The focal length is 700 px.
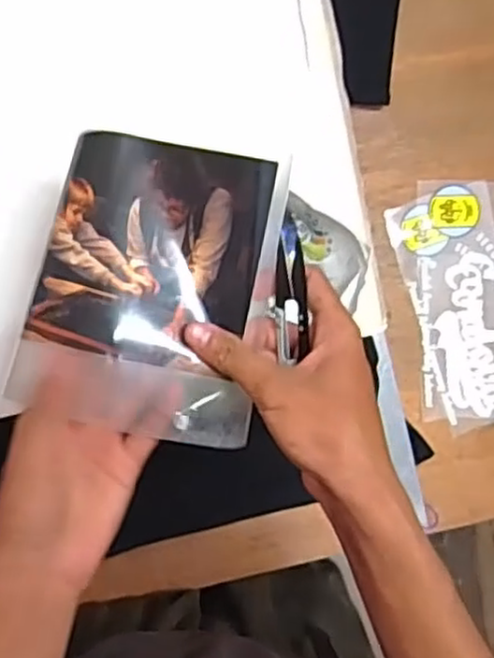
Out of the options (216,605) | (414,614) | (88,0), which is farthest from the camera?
(216,605)

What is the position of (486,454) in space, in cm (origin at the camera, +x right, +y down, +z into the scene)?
(25.0, 13.3, 76.7)

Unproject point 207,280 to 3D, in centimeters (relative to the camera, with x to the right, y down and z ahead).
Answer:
(-2.4, -2.8, 41.6)

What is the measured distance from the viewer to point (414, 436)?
0.75m

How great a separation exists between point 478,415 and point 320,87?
394 mm

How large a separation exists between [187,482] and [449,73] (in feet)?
1.68

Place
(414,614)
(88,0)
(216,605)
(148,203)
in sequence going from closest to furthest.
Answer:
(414,614) < (148,203) < (88,0) < (216,605)

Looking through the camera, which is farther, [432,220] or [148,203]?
[432,220]

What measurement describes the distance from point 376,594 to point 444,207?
48.2cm

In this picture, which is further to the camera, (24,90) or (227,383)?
(24,90)

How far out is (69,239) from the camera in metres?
0.41

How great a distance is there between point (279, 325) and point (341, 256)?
0.12 metres

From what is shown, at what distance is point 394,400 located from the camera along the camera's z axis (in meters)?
0.74

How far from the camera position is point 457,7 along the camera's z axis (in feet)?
2.47

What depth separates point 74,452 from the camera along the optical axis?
1.310 ft

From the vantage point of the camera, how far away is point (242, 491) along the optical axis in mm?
747

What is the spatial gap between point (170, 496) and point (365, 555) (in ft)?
1.31

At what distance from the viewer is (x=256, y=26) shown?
21.82 inches

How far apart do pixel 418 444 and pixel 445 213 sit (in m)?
0.24

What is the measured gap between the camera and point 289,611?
0.68m

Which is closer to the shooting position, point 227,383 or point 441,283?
point 227,383

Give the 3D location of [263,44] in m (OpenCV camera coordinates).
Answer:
(0.012, -0.221, 0.556)

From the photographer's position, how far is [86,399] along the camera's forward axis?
1.364 feet
